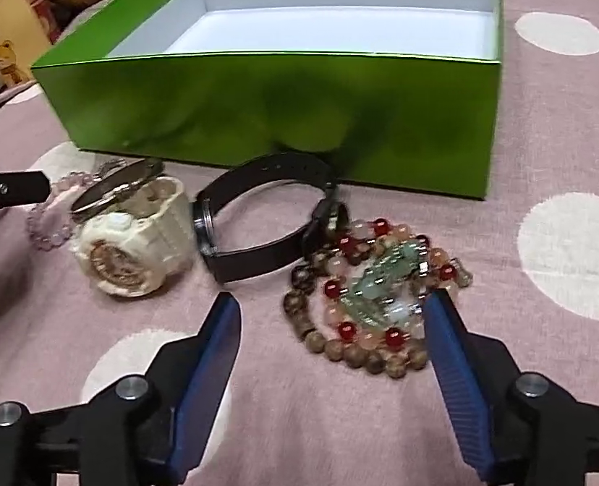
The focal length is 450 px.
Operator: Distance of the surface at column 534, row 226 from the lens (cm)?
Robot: 18.1cm
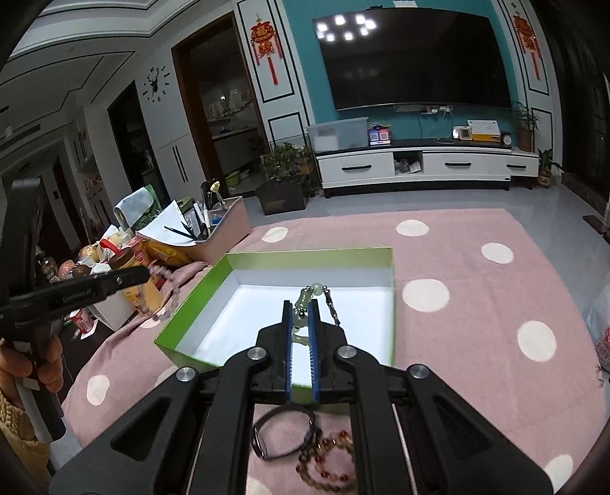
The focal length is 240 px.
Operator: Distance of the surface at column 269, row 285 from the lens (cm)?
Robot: 40.6cm
